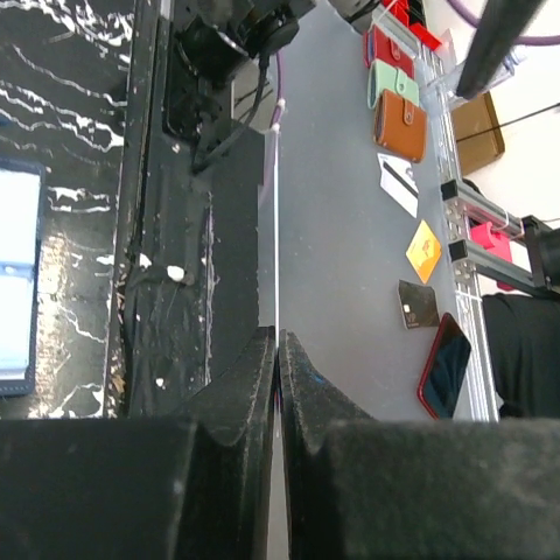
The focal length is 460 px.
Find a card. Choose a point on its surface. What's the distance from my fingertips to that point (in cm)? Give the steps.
Where the fingertips would meet: at (276, 339), depth ≈ 14.9 cm
Card: at (419, 308), depth ≈ 62.0 cm
Forward = object depth - fingertip depth = 62.0 - 14.9 = 47.1 cm
Right of the fingertips ≈ 18.8 cm
Down from the fingertips ≈ 1.5 cm
Total distance = √(forward² + right² + down²) = √(47.1² + 18.8² + 1.5²) = 50.7 cm
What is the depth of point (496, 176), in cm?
238.8
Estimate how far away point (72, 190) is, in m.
0.342
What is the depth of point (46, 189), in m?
0.329
